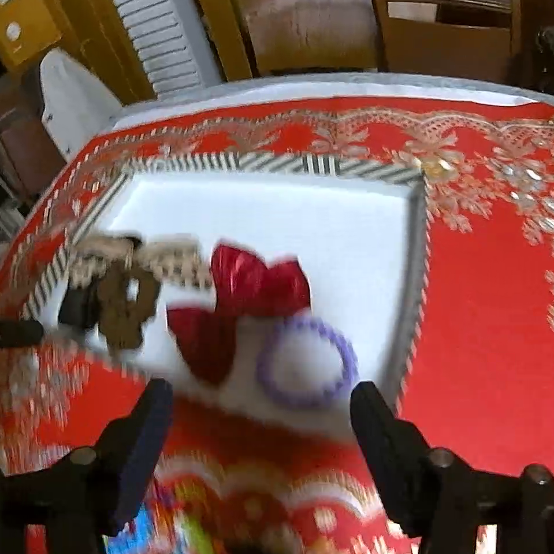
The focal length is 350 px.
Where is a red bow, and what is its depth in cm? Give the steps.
Location: (250, 289)
Endpoints: (179, 349), (279, 261)
Size in pixels = √((279 − 179)² + (349 − 261)²) = 133 px
Actual size ≈ 9.9 cm
Depth = focal length × actual size / size in pixels = 350 × 9.9 / 133 = 26.1 cm
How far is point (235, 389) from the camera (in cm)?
24.0
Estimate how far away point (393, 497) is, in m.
0.075
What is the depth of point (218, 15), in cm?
79.4
